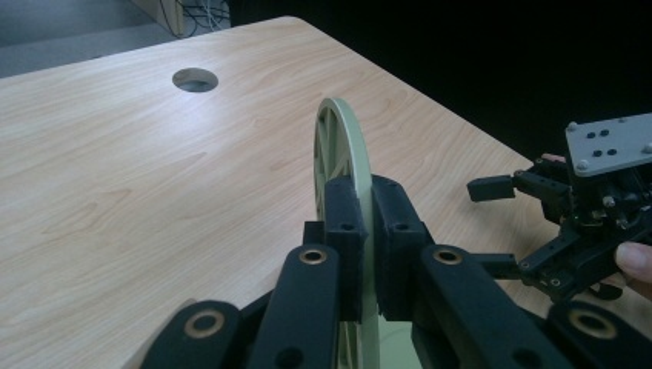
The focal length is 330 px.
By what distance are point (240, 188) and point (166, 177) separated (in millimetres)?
62

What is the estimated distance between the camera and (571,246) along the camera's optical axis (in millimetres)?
234

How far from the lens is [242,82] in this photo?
1.302 feet

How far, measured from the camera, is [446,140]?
1.355 ft

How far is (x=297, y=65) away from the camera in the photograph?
17.77 inches

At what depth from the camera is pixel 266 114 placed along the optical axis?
1.210 ft

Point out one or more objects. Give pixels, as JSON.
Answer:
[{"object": "lifted plate", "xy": [343, 145]}]

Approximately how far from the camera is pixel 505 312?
5.5cm

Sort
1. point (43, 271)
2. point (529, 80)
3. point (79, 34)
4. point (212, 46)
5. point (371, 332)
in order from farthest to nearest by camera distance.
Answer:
1. point (79, 34)
2. point (529, 80)
3. point (212, 46)
4. point (43, 271)
5. point (371, 332)

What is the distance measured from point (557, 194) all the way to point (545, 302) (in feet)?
0.306

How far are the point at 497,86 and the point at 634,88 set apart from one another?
9.20 inches

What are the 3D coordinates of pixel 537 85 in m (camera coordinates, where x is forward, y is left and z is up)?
(0.703, -0.448, 0.211)

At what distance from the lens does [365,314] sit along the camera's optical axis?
86 mm

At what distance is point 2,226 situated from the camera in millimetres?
226

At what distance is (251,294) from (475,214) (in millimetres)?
235

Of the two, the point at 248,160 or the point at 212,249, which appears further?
the point at 248,160

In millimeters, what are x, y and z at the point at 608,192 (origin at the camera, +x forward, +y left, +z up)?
(216, -184, -5)
